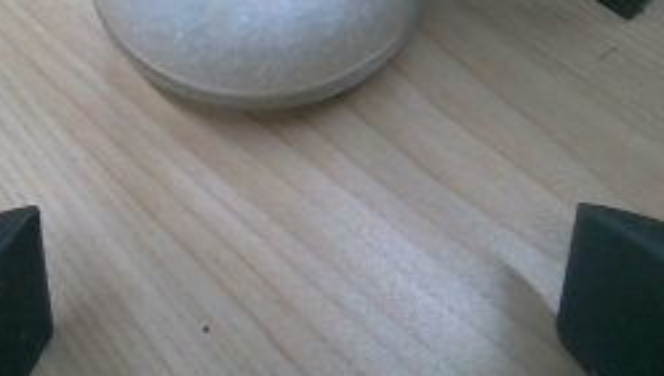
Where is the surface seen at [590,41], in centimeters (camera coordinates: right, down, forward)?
(6.9, -4.0, 16.8)

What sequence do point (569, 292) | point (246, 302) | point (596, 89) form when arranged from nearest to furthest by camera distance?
point (569, 292) < point (246, 302) < point (596, 89)

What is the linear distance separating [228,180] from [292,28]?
0.123 ft

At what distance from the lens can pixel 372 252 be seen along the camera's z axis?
129 millimetres

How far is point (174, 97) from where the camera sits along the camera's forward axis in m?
0.144

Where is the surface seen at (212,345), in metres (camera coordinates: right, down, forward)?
(-0.024, 0.032, 0.114)

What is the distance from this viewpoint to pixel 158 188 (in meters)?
0.130

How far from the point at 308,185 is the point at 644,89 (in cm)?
9.2

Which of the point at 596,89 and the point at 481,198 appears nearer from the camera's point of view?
the point at 481,198

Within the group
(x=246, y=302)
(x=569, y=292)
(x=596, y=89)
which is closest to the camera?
(x=569, y=292)

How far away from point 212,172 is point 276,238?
2.3 centimetres

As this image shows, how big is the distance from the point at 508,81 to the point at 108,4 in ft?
0.334

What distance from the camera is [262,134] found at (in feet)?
0.463

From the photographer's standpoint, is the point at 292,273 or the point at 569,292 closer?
the point at 569,292

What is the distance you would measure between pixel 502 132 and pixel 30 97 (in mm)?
118

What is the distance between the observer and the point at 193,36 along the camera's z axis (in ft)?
0.395

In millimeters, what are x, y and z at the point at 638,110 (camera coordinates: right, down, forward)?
(76, -19, 157)

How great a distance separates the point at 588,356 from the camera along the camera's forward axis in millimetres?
95

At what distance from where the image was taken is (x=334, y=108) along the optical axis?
0.148m

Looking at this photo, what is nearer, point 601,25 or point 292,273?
point 292,273

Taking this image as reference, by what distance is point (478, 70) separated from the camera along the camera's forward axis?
0.521 feet

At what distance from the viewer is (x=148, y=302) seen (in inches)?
4.60

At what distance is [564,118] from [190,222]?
9.5 cm
